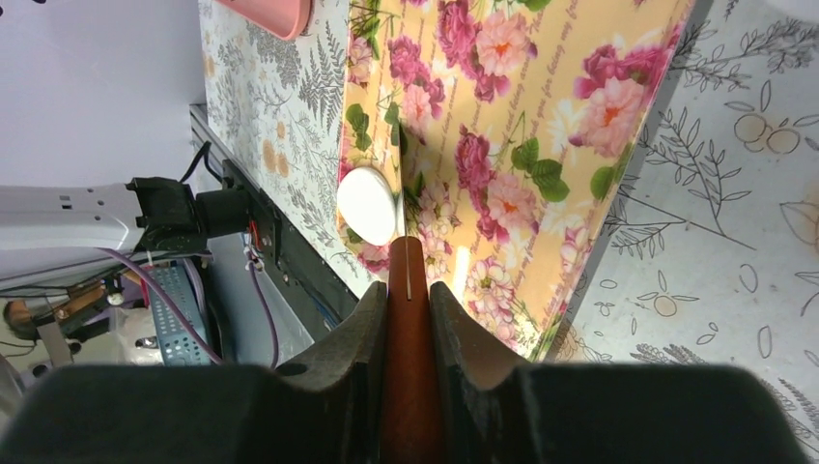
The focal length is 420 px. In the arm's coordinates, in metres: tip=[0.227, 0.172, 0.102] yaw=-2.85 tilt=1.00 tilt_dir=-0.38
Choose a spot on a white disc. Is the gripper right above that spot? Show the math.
White disc: at (365, 202)
Where the gripper would land: (565, 233)
Offset right in the image ≈ -0.164 m
Offset up in the image ≈ -0.013 m (measured in the arm's xy plane; from this camera angle, the point appears above the landing spot)
Image right, in the arm's axes = (cos(yaw), sin(yaw)) = (cos(-2.85), sin(-2.85)) = (-0.958, -0.287)
Image up, in the arm's axes = (-sin(yaw), cos(yaw)) = (0.287, -0.958)
Move = offset right * image right + offset up * image up = -0.164 * (-0.958, -0.287) + (-0.013) * (0.287, -0.958) = (0.153, 0.060) m
Goal = tip + move = (0.227, 0.172) + (0.153, 0.060) = (0.380, 0.232) m
Distance to move = sqrt(0.153^2 + 0.060^2) = 0.164 m
Lined up (within 0.02 m)? 0.164 >= 0.02, so no
